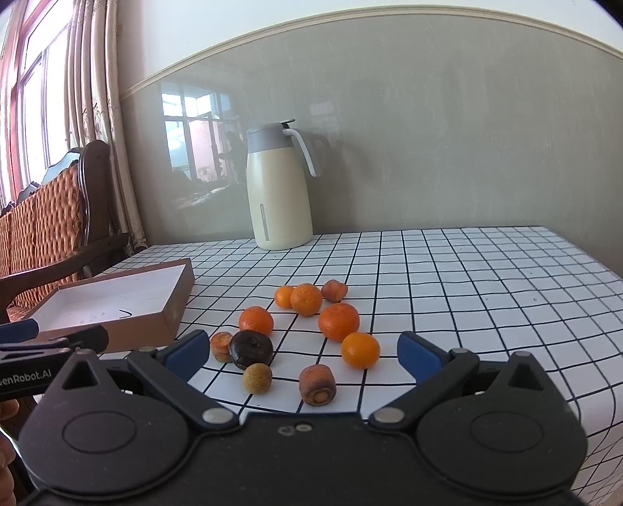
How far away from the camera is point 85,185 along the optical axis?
2.274ft

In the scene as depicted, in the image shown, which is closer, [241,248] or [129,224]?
[241,248]

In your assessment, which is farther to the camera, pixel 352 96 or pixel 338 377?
pixel 352 96

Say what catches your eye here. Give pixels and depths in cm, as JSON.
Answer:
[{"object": "carrot stub", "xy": [318, 384], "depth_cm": 21.0}, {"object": "round orange", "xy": [360, 349], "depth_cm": 24.5}, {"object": "empty box", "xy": [117, 300], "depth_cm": 46.3}, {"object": "fruits", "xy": [337, 322], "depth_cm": 28.8}, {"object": "checked desk", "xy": [467, 280], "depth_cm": 37.5}]

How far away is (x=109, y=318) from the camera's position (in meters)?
0.402

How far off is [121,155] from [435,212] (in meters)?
0.960

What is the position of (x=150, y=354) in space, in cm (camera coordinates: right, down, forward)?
(-5.2, 3.0, 8.5)

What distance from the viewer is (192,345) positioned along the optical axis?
112 mm

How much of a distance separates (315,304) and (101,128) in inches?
37.67

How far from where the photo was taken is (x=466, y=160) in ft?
1.876

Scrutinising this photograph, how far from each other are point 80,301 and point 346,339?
0.546m

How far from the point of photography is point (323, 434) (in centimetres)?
5.2

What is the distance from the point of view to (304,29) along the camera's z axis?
0.553 metres

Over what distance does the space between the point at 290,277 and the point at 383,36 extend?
23.69 inches

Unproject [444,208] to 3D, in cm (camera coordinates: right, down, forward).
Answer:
(32.8, -13.6, 62.6)

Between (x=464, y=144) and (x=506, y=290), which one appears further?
(x=464, y=144)

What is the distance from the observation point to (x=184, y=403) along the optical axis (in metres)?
0.059

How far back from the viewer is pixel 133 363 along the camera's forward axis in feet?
0.243
